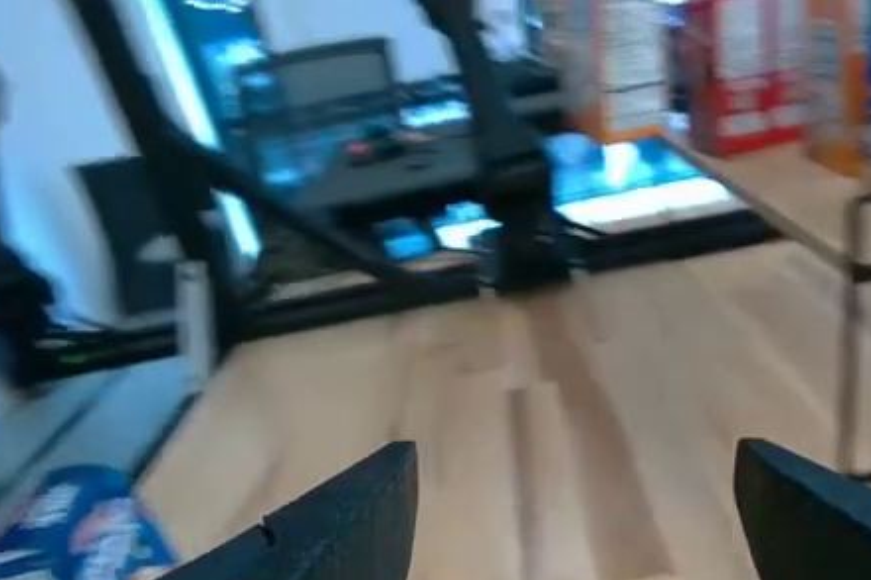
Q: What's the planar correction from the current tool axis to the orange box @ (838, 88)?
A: Right 20.0 centimeters, up 7.3 centimeters.
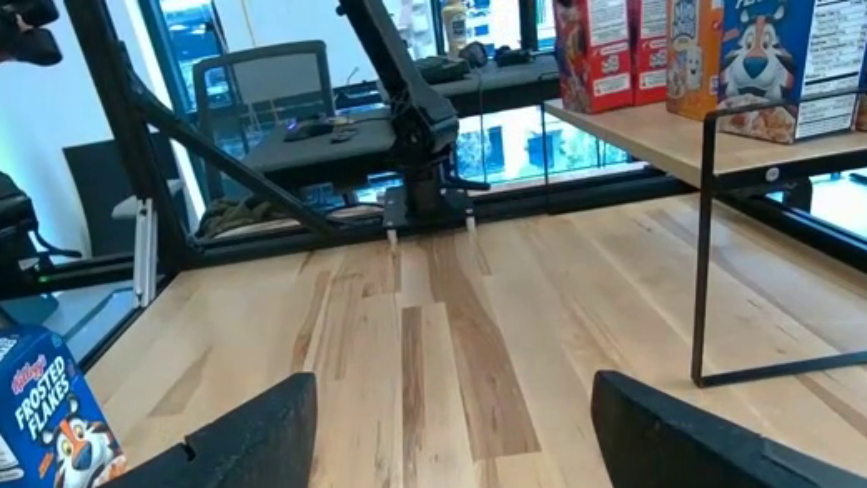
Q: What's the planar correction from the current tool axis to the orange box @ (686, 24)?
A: Right 20.9 centimeters, up 11.2 centimeters.
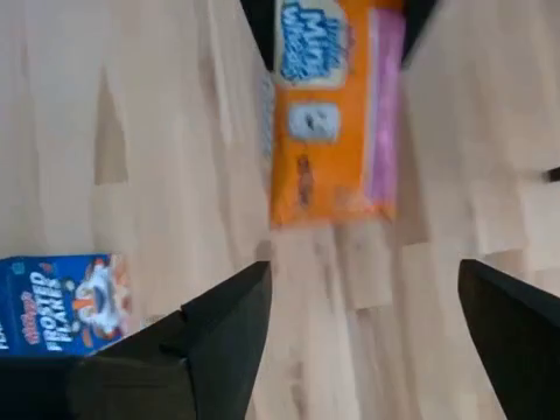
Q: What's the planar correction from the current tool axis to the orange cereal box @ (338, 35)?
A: Left 0.9 centimeters, up 6.4 centimeters.
